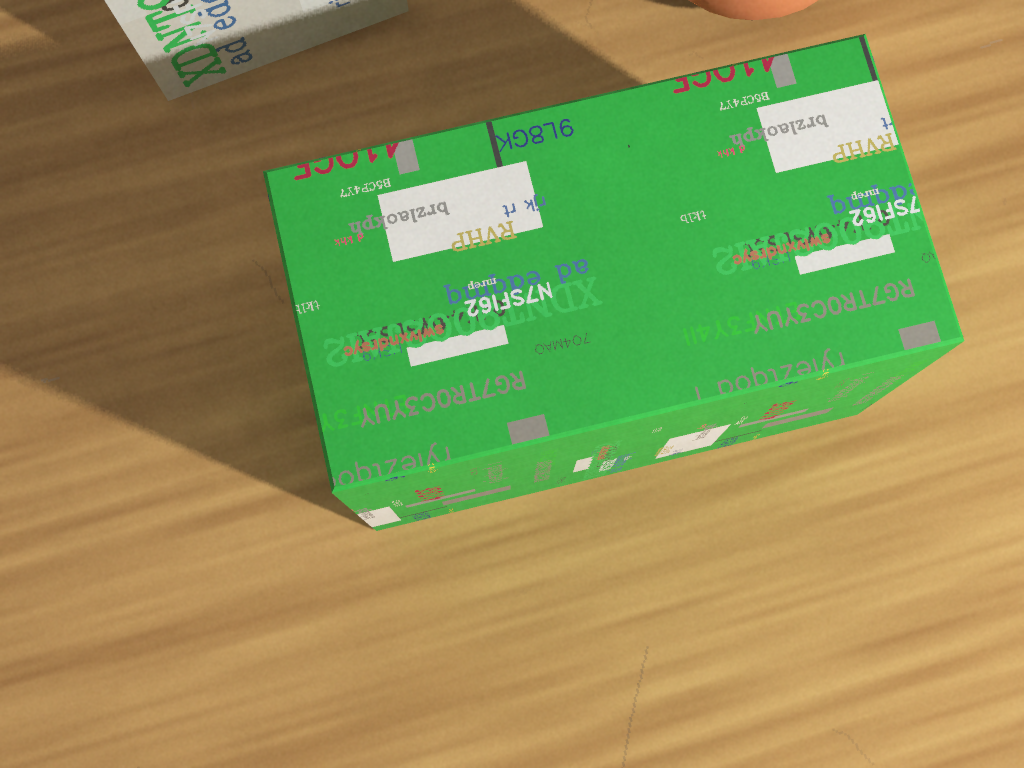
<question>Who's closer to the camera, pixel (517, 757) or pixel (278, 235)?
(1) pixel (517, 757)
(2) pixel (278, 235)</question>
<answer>(2)</answer>
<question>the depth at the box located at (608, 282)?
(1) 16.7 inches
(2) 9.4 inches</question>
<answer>(2)</answer>
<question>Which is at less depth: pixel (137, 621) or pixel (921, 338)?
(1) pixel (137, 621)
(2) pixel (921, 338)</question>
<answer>(2)</answer>
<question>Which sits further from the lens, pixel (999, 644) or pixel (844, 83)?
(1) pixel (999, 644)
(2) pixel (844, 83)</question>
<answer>(1)</answer>
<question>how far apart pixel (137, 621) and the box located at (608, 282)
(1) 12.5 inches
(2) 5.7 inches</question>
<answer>(2)</answer>
